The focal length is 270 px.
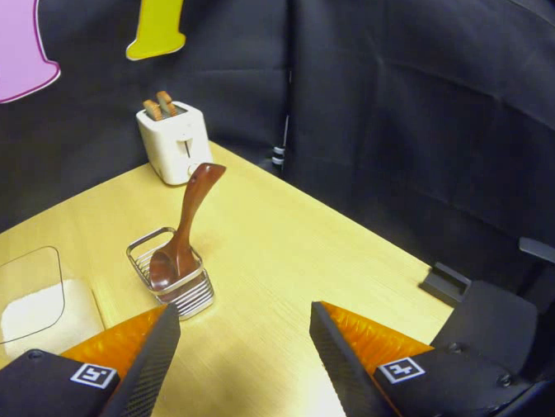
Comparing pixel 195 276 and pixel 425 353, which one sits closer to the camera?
pixel 425 353

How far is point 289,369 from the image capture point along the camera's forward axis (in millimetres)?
256

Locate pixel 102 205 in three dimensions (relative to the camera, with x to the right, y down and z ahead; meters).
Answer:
(-0.405, -0.005, 0.522)

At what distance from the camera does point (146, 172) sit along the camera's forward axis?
633 mm

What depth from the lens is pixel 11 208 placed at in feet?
1.33

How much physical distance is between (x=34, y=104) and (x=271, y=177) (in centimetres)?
56.0

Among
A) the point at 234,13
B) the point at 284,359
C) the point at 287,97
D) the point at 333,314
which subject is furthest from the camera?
the point at 287,97

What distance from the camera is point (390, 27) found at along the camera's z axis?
43.0cm

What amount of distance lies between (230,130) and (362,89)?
0.41m

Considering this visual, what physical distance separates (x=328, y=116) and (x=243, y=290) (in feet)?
1.81

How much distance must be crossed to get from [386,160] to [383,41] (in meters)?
0.34

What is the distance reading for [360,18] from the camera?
0.46 m

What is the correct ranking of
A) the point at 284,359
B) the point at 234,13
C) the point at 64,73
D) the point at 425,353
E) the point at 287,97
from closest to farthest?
the point at 425,353, the point at 284,359, the point at 64,73, the point at 234,13, the point at 287,97

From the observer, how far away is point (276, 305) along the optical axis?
0.33 m

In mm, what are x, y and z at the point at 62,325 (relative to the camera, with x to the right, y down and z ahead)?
(-222, 151, 188)

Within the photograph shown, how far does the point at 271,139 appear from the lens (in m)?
0.84

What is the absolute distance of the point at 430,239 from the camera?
0.65 meters

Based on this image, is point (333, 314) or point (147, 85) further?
point (147, 85)

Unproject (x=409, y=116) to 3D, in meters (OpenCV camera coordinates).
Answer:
(0.320, -0.234, 0.536)

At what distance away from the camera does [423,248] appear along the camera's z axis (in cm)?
67.1

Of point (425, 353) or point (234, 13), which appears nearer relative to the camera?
point (425, 353)

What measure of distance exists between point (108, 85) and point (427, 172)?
2.582 feet

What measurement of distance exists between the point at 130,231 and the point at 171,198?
0.418 feet
